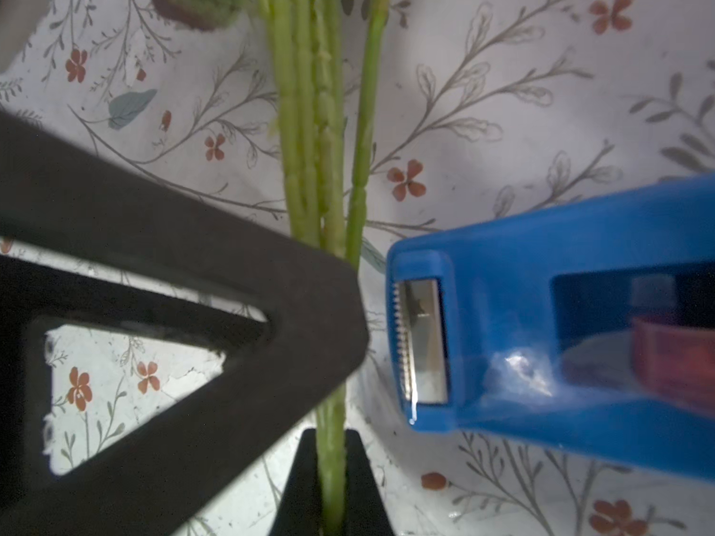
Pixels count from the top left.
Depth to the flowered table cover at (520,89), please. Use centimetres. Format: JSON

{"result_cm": 11}

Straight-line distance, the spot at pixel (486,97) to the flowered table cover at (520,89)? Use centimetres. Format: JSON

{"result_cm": 1}

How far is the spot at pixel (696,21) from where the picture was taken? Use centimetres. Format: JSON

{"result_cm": 10}

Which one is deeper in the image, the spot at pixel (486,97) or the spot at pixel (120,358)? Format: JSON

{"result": "spot at pixel (120,358)"}

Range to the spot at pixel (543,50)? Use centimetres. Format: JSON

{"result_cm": 11}

